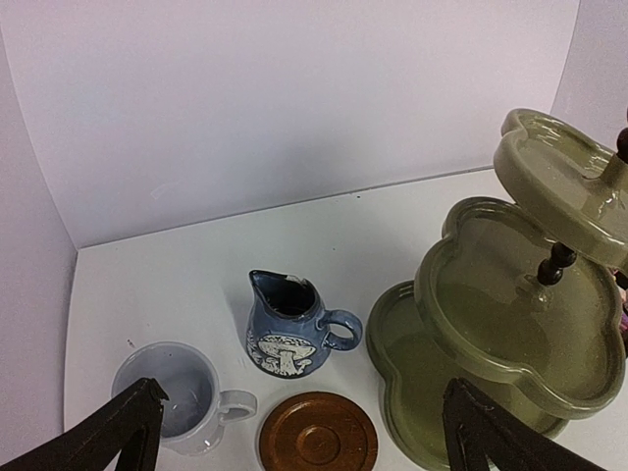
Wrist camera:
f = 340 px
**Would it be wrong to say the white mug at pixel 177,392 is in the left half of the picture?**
no

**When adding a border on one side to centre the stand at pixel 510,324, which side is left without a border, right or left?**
left

